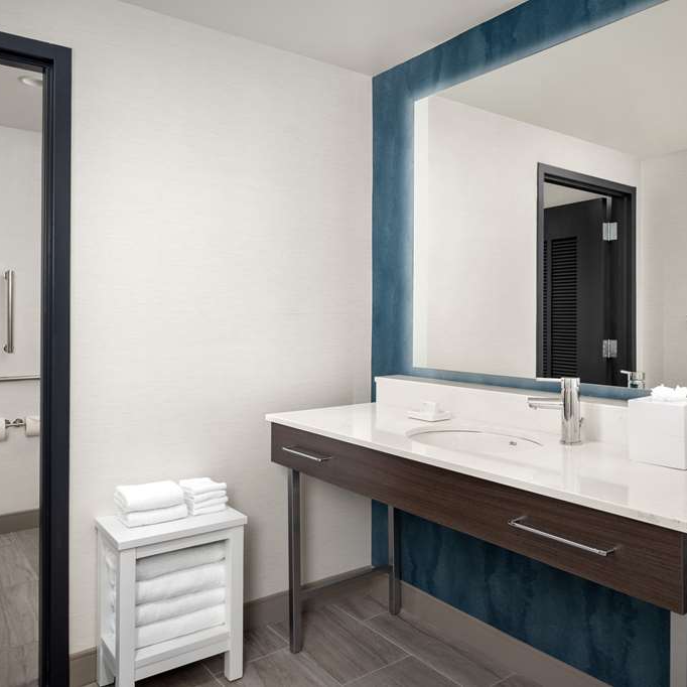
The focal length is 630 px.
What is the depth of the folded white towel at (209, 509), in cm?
221.9
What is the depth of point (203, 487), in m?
2.20
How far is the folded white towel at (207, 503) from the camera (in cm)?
221.9
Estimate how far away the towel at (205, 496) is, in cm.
221.8
